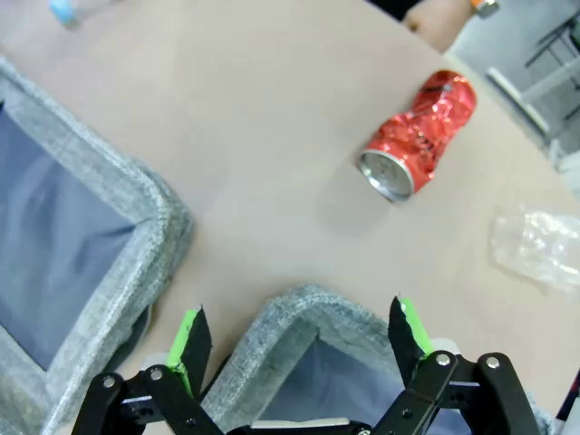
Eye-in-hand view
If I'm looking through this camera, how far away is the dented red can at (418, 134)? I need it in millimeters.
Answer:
Roughly 235 mm
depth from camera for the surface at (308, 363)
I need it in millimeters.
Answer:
Roughly 234 mm
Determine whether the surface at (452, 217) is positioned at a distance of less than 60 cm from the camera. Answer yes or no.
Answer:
Yes
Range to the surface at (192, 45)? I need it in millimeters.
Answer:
Roughly 263 mm
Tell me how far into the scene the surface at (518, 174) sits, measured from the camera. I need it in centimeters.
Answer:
Roughly 29.4 cm
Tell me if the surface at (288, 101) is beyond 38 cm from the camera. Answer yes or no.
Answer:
No
